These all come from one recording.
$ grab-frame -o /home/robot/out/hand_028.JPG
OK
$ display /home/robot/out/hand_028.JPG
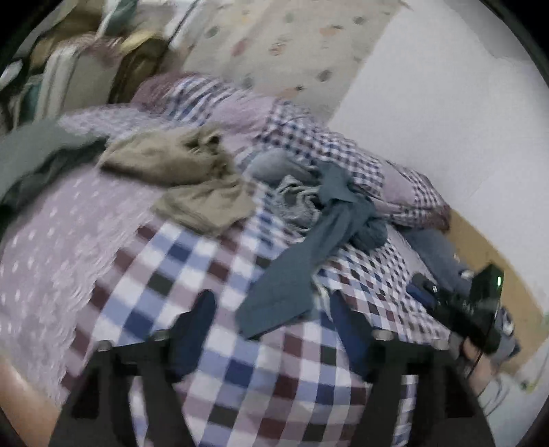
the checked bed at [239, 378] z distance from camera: 159 mm
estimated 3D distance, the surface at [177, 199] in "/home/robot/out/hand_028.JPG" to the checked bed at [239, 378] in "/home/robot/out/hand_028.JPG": 236 mm
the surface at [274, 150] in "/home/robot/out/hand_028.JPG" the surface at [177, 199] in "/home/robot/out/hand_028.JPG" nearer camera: the surface at [177, 199] in "/home/robot/out/hand_028.JPG"
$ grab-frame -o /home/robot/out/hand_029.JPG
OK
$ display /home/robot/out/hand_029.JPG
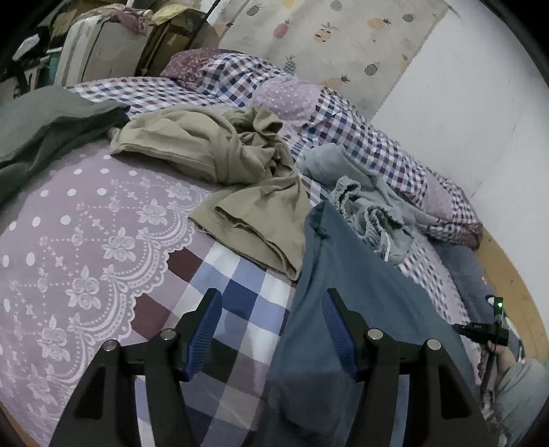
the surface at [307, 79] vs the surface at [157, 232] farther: the surface at [307, 79]
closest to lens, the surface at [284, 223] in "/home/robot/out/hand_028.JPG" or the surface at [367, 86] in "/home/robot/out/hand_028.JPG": the surface at [284, 223] in "/home/robot/out/hand_028.JPG"
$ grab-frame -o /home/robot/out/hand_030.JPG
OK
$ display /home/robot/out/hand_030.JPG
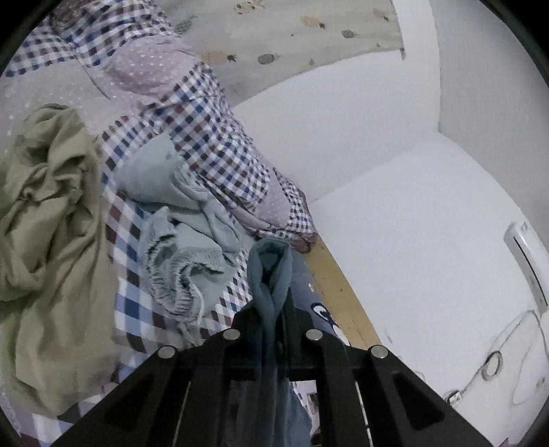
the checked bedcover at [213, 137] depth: 649 mm
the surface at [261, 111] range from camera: 1082 mm
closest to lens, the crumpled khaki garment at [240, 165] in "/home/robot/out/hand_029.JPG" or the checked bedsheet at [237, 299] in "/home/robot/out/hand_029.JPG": the checked bedsheet
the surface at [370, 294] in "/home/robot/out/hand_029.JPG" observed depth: 207 mm
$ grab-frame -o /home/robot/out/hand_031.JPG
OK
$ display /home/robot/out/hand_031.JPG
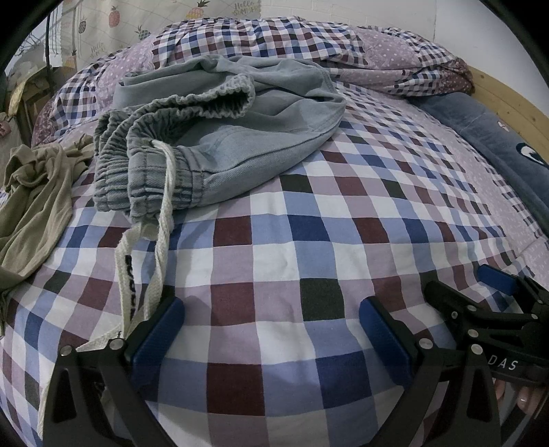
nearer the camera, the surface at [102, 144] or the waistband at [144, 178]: the waistband at [144, 178]
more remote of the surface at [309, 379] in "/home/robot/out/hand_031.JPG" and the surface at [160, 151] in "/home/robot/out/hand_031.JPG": the surface at [160, 151] in "/home/robot/out/hand_031.JPG"
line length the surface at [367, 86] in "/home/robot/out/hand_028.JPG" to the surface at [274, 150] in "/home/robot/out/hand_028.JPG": 1115 mm
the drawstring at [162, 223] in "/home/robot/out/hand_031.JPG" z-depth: 114 mm
